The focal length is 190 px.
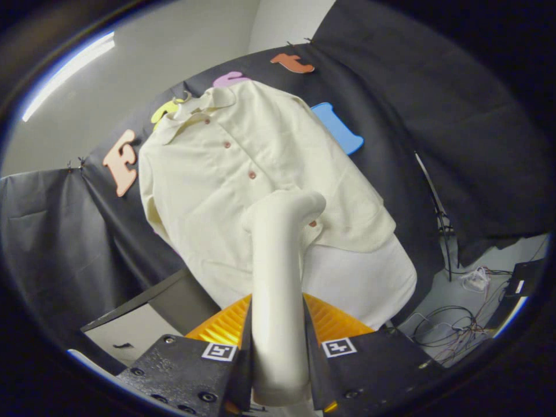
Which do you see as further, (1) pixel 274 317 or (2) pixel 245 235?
(2) pixel 245 235

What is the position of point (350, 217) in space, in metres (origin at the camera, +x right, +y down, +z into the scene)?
(0.135, 0.018, 0.337)

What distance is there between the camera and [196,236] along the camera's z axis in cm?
34.4

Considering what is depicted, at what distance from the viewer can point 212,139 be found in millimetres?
378

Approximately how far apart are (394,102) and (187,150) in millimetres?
931

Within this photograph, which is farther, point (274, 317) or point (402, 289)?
point (402, 289)

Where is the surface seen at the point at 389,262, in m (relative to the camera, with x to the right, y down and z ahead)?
(0.223, 0.121, 0.319)

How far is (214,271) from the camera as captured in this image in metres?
0.329

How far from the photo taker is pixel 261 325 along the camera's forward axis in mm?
86

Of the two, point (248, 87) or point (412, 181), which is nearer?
point (248, 87)

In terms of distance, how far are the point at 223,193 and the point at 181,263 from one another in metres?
0.590

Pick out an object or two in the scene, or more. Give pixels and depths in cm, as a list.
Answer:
- pale yellow buttoned shirt (229, 174): 36.5 cm
- steamer (280, 289): 10.1 cm

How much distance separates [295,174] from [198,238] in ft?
0.780

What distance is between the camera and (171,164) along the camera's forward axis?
372 millimetres

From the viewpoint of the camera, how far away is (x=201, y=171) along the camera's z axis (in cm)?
36.7

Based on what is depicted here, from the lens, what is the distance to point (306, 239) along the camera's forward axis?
339 mm

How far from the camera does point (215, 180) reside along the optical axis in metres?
0.363

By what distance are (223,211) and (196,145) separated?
187 millimetres
